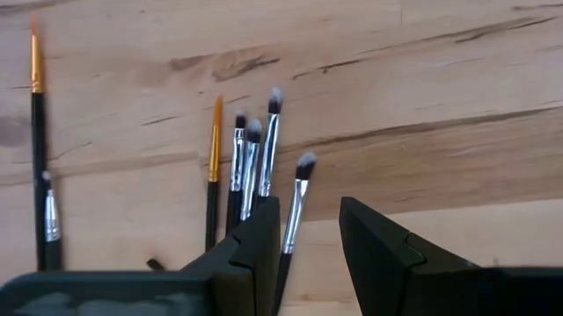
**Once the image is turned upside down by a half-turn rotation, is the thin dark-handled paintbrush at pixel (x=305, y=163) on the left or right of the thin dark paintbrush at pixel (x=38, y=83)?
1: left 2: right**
1

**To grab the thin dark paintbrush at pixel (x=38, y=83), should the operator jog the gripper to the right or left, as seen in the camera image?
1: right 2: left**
2

